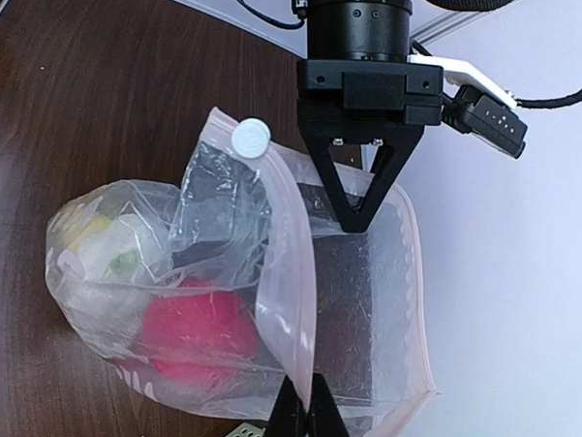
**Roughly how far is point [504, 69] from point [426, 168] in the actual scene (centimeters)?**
24.7 centimeters

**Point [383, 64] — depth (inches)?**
4.8 inches

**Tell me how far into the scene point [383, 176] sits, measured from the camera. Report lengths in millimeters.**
182 millimeters

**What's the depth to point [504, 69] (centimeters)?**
46.7 centimeters

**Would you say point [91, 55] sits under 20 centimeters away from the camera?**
no

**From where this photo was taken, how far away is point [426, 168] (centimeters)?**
58.5 centimeters

